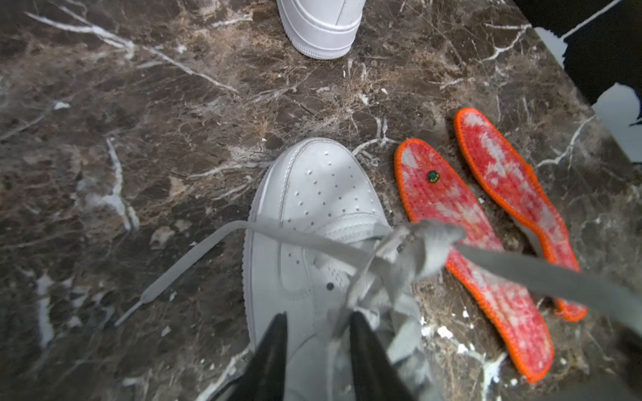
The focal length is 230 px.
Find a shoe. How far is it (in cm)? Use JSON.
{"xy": [319, 24], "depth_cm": 20.8}
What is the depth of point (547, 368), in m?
0.203
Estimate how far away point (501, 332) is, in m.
0.195
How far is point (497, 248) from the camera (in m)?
0.201
